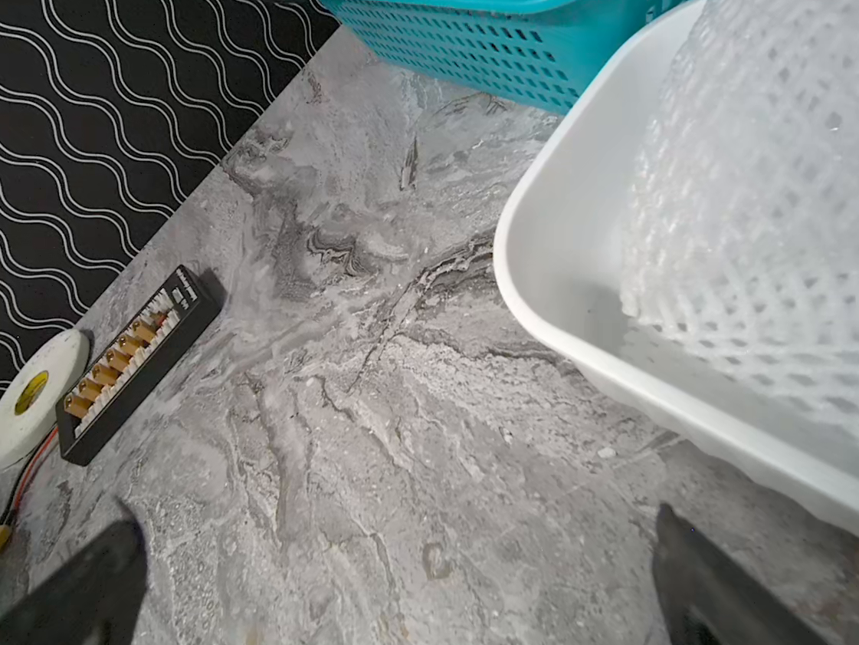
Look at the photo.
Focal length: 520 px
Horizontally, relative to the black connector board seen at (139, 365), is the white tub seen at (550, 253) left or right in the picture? right
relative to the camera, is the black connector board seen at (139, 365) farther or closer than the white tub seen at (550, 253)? farther
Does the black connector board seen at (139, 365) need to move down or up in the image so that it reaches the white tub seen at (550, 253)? up
